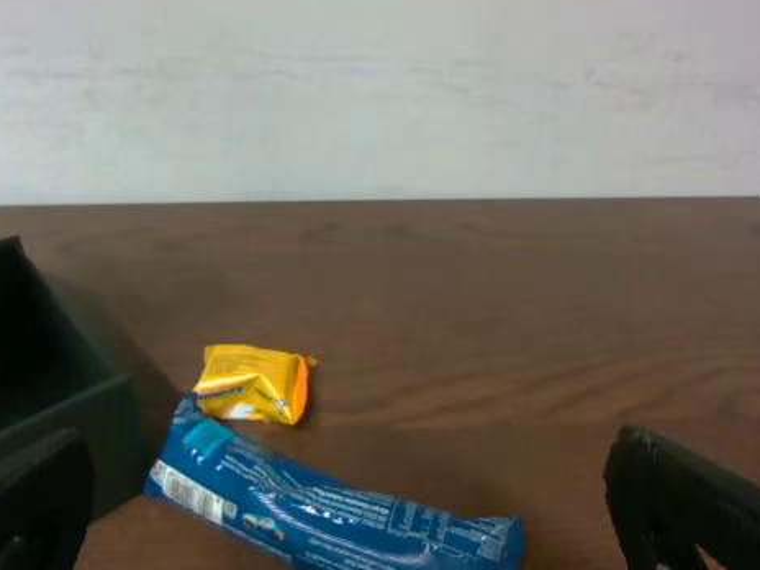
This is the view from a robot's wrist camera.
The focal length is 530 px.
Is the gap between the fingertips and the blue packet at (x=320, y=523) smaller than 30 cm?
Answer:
Yes.
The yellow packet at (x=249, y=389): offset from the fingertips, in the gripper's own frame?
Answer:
5.7 cm to the left / 11.8 cm down / 18.0 cm forward.
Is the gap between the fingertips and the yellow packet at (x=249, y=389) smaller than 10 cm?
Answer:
No.
